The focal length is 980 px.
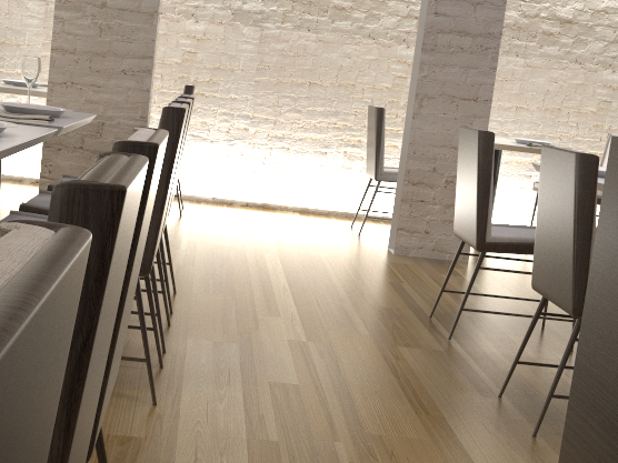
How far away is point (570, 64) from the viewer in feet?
25.4

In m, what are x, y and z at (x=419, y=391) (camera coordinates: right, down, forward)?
(0.38, 0.56, 3.48)

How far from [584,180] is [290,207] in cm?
475

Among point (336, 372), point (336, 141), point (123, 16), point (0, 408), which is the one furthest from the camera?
point (336, 141)

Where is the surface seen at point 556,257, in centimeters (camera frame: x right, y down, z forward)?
(80, 8, 324)

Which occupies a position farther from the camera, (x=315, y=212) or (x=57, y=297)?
(x=315, y=212)

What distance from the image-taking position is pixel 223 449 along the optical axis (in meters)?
2.72

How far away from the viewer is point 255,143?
7.60 metres

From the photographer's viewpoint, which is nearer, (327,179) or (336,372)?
(336,372)

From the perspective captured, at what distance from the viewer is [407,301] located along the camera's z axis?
4944 mm

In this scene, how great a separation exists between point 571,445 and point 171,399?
1.27m

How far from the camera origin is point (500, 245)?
4220 millimetres

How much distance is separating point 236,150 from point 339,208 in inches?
36.6

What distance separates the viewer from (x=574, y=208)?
308cm

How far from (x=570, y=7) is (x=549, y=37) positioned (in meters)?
0.28

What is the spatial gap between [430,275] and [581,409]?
3.43m

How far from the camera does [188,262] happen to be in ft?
17.1

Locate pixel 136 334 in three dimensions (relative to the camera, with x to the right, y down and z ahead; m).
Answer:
(-0.66, 0.39, 3.72)

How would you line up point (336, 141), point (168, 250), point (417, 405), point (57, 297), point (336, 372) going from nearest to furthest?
point (57, 297) < point (417, 405) < point (336, 372) < point (168, 250) < point (336, 141)

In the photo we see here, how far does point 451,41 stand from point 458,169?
6.09ft

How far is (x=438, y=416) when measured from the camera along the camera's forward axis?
3232mm

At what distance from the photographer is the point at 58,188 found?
92 cm
